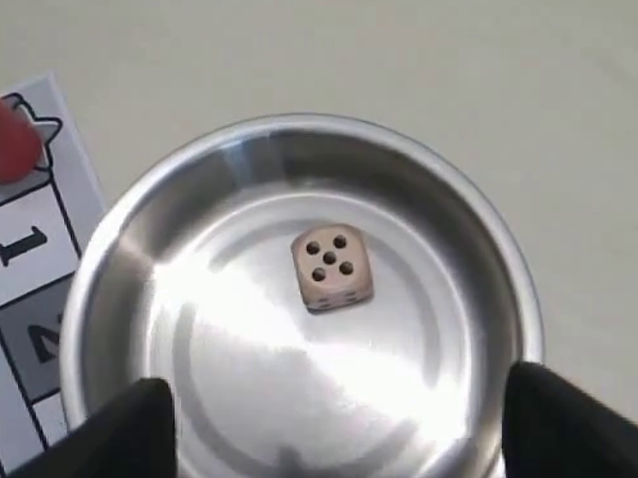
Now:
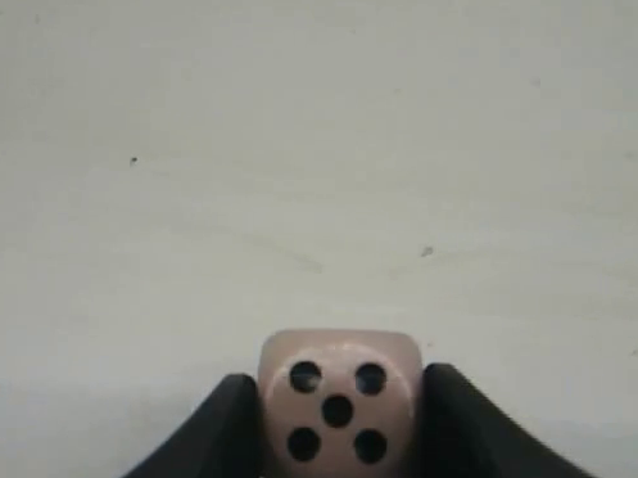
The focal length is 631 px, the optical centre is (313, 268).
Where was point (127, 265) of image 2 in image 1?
out of view
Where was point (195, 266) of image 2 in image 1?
out of view
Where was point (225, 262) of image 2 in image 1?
out of view
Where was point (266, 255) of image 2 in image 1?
out of view
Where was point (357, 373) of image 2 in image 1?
moved
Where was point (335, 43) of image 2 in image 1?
out of view
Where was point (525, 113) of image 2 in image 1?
out of view
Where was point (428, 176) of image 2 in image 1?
out of view
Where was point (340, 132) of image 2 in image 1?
out of view
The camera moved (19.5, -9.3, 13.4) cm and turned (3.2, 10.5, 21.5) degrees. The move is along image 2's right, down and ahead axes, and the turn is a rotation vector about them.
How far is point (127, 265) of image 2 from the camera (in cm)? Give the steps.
Match in image 1: out of view, so can't triangulate
Depth ≈ 18.8 cm
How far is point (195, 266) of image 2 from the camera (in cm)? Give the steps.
Match in image 1: out of view, so can't triangulate
Depth ≈ 18.8 cm
